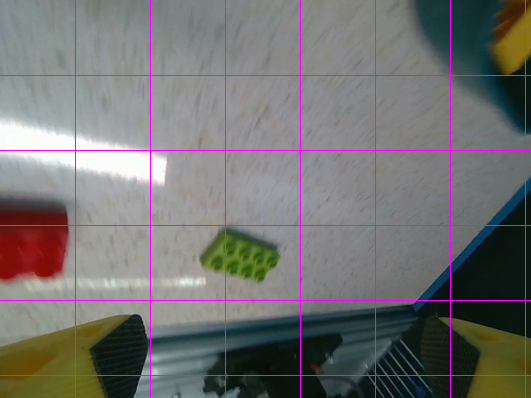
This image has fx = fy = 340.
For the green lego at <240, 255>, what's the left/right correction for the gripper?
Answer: 3.4 cm left
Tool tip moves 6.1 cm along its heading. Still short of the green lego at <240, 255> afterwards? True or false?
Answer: True
